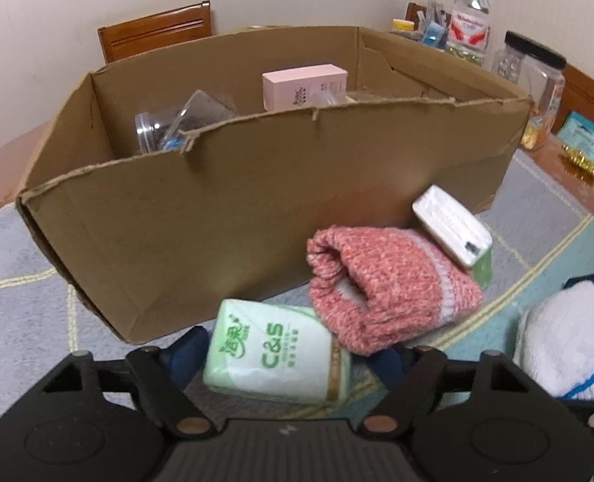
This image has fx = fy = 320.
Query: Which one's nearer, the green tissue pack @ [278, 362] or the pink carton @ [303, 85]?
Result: green tissue pack
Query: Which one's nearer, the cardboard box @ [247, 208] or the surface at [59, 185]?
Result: surface at [59, 185]
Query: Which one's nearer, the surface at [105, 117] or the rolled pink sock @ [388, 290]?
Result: rolled pink sock @ [388, 290]
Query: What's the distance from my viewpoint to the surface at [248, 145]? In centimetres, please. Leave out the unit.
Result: 9.9
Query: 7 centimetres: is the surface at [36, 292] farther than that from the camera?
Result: yes
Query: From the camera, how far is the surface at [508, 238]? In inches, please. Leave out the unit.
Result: 8.3
